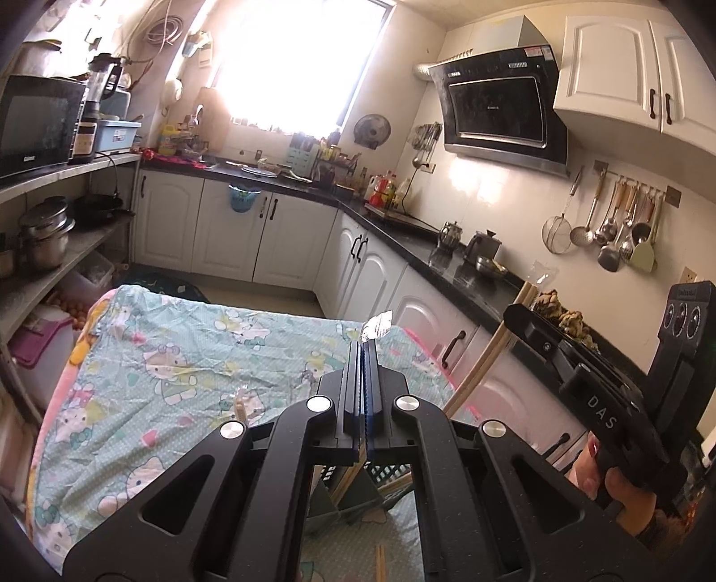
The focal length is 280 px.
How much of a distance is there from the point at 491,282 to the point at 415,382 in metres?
0.59

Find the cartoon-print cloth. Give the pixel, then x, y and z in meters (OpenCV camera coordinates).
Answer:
(179, 358), at (-0.300, 0.124, 0.383)

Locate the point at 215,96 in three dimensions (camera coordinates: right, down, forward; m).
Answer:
(-0.999, -1.327, 1.417)

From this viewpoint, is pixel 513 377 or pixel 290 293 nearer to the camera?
pixel 513 377

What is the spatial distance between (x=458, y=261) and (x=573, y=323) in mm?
549

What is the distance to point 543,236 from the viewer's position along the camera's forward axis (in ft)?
3.18

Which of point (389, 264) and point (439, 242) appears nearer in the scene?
point (389, 264)

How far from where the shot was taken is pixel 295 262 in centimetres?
169.8

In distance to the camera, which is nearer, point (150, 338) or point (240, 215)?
point (150, 338)

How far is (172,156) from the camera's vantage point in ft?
4.13

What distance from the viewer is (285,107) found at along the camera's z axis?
5.670 feet

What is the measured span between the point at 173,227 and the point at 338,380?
1.65 meters

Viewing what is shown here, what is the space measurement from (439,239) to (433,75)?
106.6 centimetres

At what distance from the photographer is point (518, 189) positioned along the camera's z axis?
112.6 centimetres

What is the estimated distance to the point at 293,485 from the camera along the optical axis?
4.8cm

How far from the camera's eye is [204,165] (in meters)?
1.28

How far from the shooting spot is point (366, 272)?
1.24 meters

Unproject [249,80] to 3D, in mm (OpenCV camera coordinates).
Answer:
(-813, -1530, 1527)
